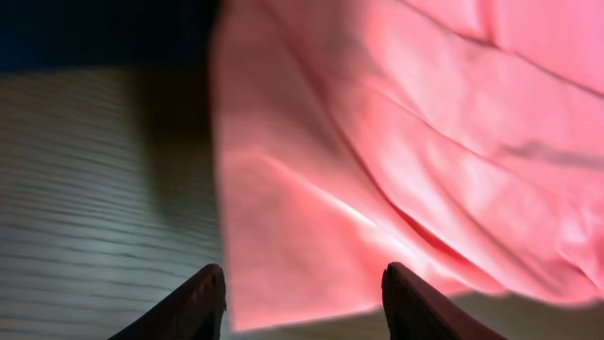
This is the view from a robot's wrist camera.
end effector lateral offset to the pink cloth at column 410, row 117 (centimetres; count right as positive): 6.2
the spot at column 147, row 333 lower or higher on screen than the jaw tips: lower
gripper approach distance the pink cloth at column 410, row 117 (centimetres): 10.5
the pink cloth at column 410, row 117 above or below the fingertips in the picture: above
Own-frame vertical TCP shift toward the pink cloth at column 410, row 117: up
